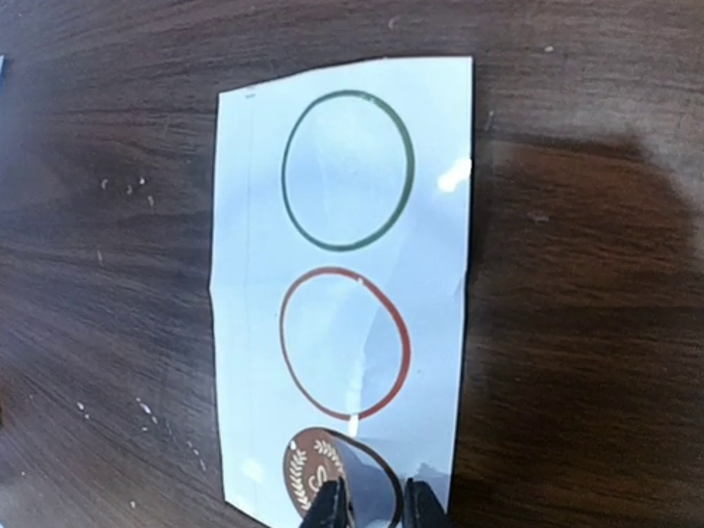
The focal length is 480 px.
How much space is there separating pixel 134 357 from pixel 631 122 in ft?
0.489

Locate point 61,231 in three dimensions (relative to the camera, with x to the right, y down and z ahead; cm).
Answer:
(-11.3, -1.2, 16.1)

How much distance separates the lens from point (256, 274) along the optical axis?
4.41 inches

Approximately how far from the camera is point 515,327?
0.278 ft

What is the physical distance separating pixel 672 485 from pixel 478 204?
0.224 ft

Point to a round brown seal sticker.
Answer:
[332, 471]

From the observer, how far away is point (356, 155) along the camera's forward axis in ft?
0.317

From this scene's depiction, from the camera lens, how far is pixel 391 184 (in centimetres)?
9.3

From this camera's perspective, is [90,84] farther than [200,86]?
Yes

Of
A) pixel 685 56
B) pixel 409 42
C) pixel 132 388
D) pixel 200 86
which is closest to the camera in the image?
pixel 685 56

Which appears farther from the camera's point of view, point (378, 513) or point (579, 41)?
point (378, 513)

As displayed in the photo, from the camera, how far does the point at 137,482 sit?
15.1 cm

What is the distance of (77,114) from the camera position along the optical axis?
0.497ft

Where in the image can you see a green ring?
(347, 169)

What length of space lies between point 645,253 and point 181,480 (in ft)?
0.470

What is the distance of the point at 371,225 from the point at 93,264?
0.357ft

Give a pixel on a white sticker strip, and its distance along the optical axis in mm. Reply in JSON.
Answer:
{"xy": [347, 295], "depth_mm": 100}

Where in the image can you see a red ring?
[343, 343]

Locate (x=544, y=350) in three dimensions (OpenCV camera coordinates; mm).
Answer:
(35, 16, 82)

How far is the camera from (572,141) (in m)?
0.077

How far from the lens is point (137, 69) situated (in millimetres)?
133
